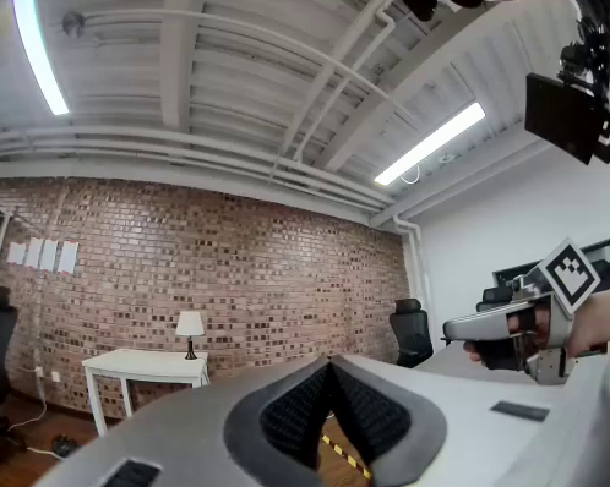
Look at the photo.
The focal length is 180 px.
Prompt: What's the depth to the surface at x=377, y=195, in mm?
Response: I'd say 2288 mm.

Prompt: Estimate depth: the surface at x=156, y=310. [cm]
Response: About 128.0 cm.

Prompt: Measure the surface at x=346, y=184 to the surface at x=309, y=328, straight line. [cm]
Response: Looks like 167.9 cm.

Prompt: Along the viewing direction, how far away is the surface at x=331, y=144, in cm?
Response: That's 190.3 cm.

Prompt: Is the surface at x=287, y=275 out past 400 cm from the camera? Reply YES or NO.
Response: NO

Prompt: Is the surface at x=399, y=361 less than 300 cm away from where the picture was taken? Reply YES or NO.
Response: YES

